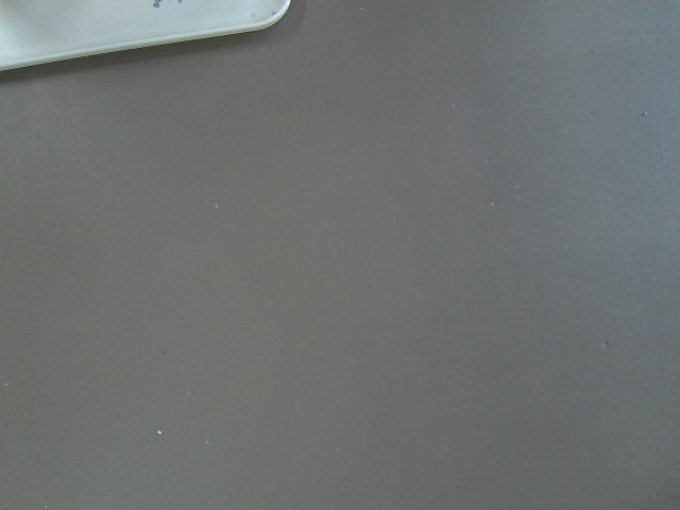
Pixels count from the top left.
Query: Estimate the camera's range to pixel (486, 360).
Result: 39.3 centimeters
Query: How far does pixel (491, 381) lie from the point of view of this shot?
Result: 39.1 centimeters
Query: Estimate the distance that separates pixel (75, 327) and pixel (542, 395).
Result: 37.3 centimeters
Query: Tell me how far into the scene pixel (188, 271) sits, measured from the camera.
Result: 39.5 centimeters
Query: Work out how far pixel (542, 395) is from the camera's viewpoint.
Result: 39.1 centimeters
Query: Pixel (303, 112) — depth?
Result: 40.8 centimeters
Query: How distant is pixel (188, 271) from pixel (491, 381)?
Result: 25.6 centimeters
Query: Please give distance of pixel (303, 112) from pixel (393, 298).
Result: 17.0 centimeters
